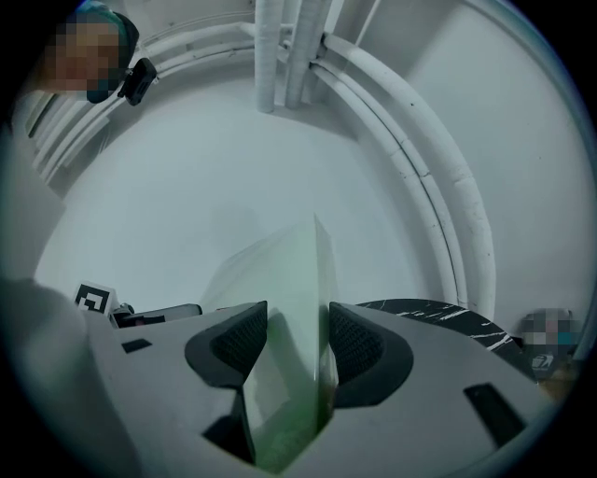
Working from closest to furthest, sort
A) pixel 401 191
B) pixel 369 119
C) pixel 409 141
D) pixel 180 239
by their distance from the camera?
pixel 409 141, pixel 369 119, pixel 180 239, pixel 401 191

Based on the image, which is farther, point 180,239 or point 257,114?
point 257,114

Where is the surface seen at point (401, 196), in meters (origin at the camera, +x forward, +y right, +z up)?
(0.721, 0.616, 0.241)

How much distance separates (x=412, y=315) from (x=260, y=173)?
33.34 inches

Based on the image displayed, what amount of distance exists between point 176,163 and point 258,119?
1.879 feet

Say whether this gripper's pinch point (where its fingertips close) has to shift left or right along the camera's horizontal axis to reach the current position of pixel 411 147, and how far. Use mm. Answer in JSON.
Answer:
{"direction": "right", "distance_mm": 430}

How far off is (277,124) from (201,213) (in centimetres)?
70.0

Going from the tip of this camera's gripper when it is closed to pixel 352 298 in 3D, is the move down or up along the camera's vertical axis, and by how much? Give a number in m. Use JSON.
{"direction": "down", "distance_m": 0.249}

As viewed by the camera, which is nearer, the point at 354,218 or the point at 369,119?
the point at 369,119

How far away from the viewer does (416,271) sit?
73.0 centimetres

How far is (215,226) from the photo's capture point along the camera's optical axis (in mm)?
598

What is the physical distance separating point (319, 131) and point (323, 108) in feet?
0.95

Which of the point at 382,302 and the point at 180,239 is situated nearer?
the point at 382,302

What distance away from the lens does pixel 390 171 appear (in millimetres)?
718

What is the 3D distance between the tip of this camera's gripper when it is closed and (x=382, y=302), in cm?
51.3

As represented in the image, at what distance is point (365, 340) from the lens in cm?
5.6

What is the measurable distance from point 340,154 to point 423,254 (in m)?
0.81

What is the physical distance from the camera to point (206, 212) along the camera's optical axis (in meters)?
0.60

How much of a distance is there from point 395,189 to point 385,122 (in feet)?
1.41

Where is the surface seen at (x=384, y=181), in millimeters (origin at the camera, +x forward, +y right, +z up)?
(788, 549, 352)

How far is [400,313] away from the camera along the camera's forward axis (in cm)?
35.1

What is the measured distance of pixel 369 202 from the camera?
0.75 metres

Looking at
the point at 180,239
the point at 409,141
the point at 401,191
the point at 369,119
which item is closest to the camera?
the point at 409,141

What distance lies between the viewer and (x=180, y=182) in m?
0.59

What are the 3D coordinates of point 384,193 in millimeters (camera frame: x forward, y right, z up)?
(780, 534, 268)

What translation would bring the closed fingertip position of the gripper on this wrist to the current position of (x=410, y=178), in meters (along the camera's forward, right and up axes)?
(0.345, 0.452, 0.283)

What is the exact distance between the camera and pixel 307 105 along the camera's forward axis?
0.82 meters
